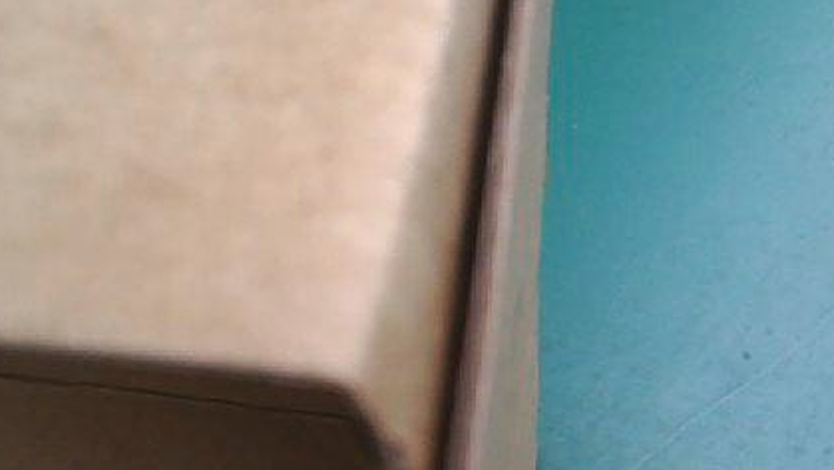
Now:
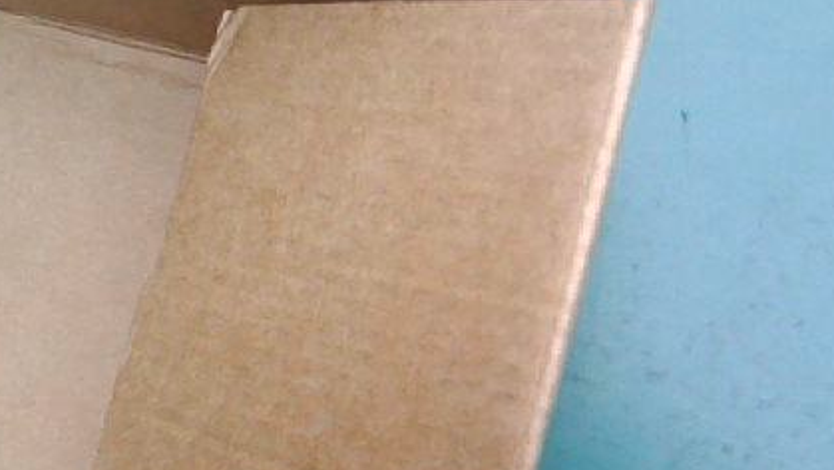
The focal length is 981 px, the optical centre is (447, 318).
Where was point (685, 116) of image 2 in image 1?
out of view
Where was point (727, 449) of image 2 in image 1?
out of view
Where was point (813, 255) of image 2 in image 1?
out of view
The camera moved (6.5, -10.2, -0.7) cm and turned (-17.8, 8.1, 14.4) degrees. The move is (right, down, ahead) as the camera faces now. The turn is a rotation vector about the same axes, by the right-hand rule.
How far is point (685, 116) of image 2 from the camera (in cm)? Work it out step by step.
Match in image 1: out of view, so can't triangulate
Estimated depth ≈ 26.5 cm
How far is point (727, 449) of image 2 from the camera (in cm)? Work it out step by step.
Match in image 1: out of view, so can't triangulate
Estimated depth ≈ 25.7 cm
